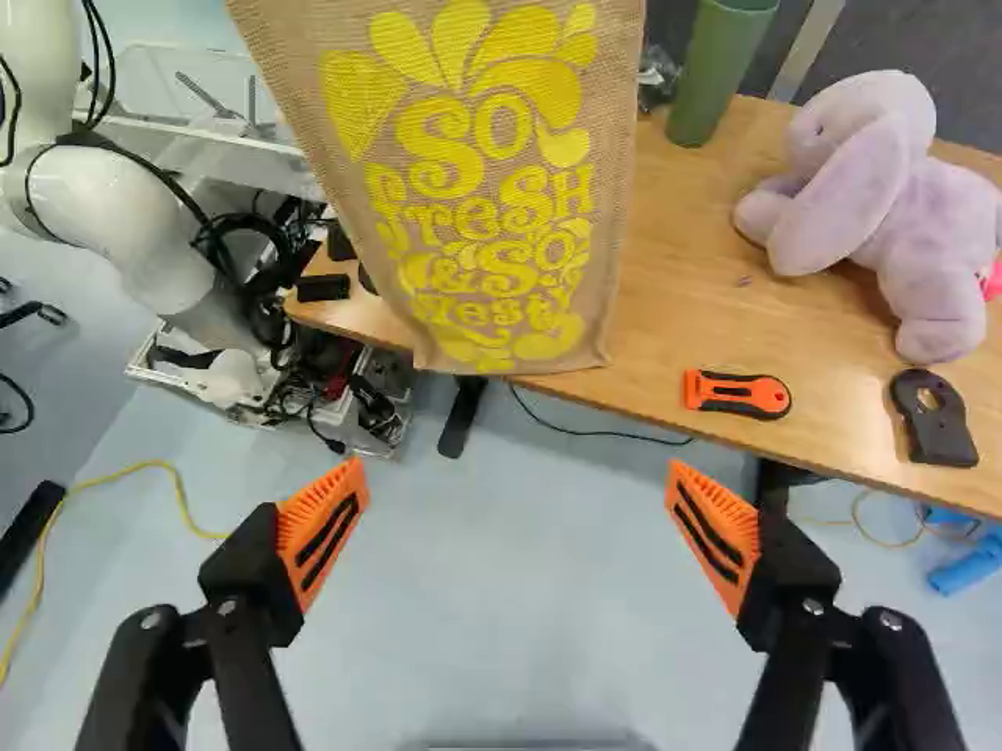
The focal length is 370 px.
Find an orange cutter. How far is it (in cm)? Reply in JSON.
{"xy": [739, 393], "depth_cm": 39.8}
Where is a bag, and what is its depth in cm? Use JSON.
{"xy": [508, 205], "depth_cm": 25.4}
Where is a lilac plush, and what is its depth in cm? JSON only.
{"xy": [879, 212], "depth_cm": 36.3}
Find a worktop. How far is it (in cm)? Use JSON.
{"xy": [672, 321], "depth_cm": 45.1}
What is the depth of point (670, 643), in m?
0.90
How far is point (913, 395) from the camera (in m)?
0.40
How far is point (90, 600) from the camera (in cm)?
98.4
